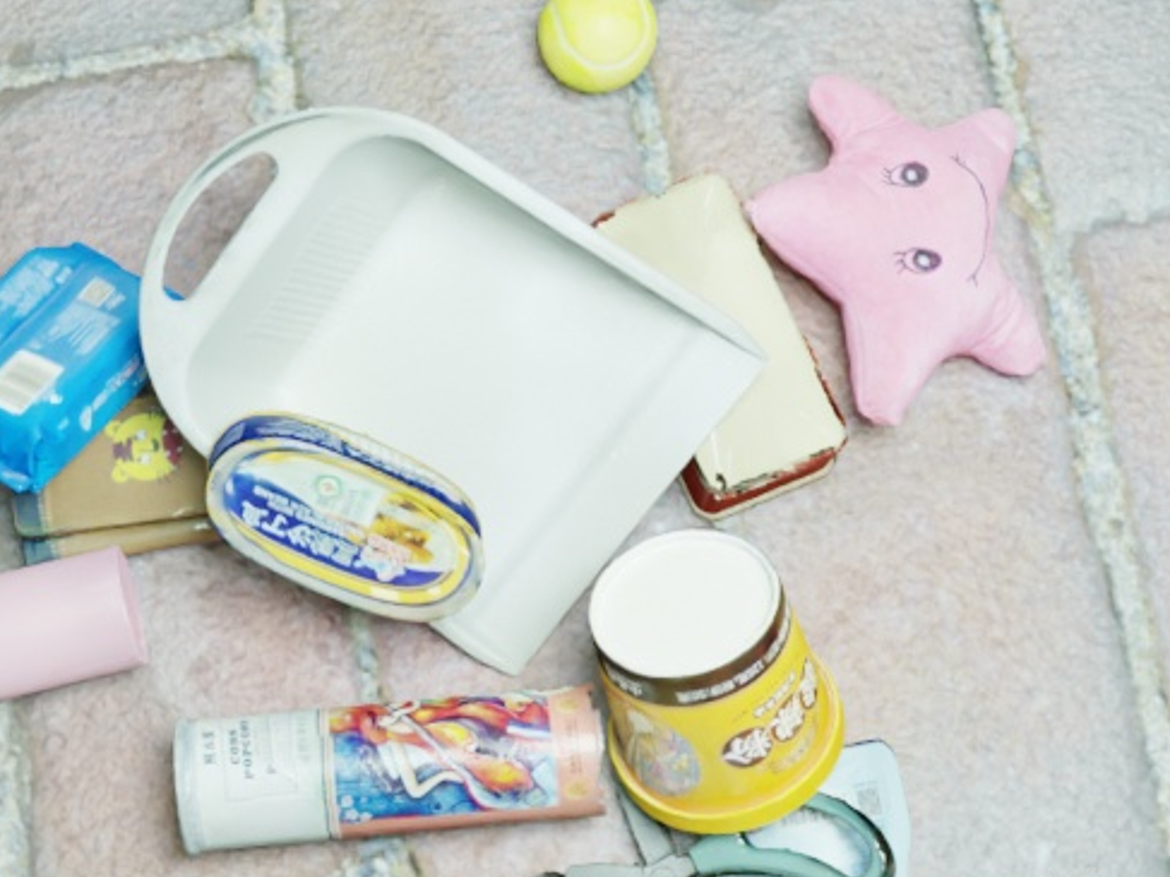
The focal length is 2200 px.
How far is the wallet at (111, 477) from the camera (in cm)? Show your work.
Edges: (10, 505), (206, 471)
Actual size across the line of sight ≈ 10.7 cm
Size in pixels = sqrt((206 - 10)^2 + (505 - 471)^2) = 199 px
Depth = focal length * actual size / size in pixels = 2200 * 10.7 / 199 = 118.3 cm
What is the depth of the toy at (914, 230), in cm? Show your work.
Edges: (872, 91), (872, 424)
Actual size across the line of sight ≈ 17.6 cm
Size in pixels = 424 - 91 = 333 px
Depth = focal length * actual size / size in pixels = 2200 * 17.6 / 333 = 116.3 cm
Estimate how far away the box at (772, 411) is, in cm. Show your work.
Edges: (661, 192), (781, 492)
Actual size across the line of sight ≈ 17.0 cm
Size in pixels = sqrt((781 - 661)^2 + (492 - 192)^2) = 323 px
Depth = focal length * actual size / size in pixels = 2200 * 17.0 / 323 = 115.8 cm
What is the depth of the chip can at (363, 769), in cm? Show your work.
Edges: (175, 788), (604, 747)
Actual size across the line of sight ≈ 22.0 cm
Size in pixels = sqrt((604 - 175)^2 + (788 - 747)^2) = 431 px
Depth = focal length * actual size / size in pixels = 2200 * 22.0 / 431 = 112.3 cm
